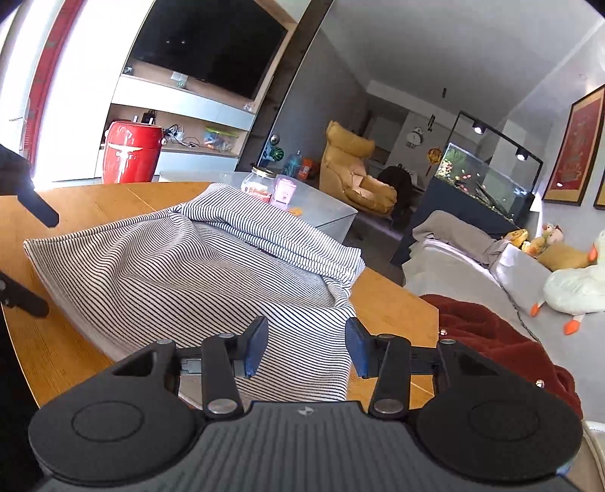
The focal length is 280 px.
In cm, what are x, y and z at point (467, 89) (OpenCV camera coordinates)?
(243.1, -251.2, 315.4)

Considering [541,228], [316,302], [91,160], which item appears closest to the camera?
[316,302]

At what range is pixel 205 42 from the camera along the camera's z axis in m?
1.712

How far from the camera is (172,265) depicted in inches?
10.41

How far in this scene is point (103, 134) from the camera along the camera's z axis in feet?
4.654

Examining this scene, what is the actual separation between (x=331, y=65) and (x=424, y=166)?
9.886 feet

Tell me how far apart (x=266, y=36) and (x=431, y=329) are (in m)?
2.948

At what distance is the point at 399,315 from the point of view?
1.312 feet

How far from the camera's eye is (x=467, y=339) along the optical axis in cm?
39.7

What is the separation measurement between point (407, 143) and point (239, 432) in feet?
20.876

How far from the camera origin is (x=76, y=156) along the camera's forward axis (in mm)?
1308

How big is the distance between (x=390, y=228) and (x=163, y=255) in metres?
3.798

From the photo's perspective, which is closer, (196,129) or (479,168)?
(479,168)

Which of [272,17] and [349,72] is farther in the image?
[349,72]

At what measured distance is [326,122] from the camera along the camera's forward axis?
4366mm

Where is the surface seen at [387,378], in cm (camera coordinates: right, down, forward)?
(2.2, 3.2, 6.9)

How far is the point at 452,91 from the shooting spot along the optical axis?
139.47 inches

